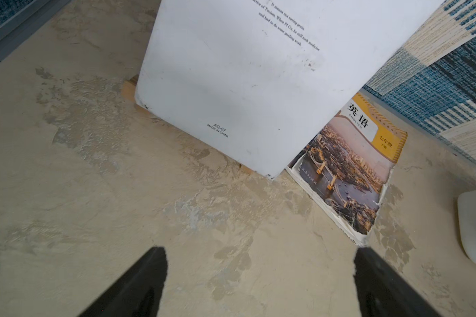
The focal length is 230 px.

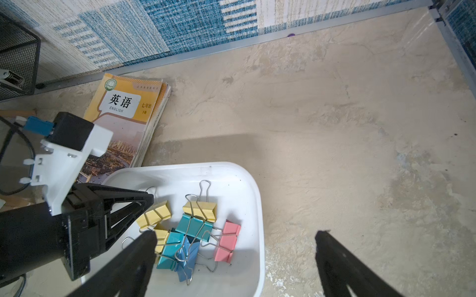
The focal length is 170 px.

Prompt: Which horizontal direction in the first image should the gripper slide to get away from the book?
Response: left

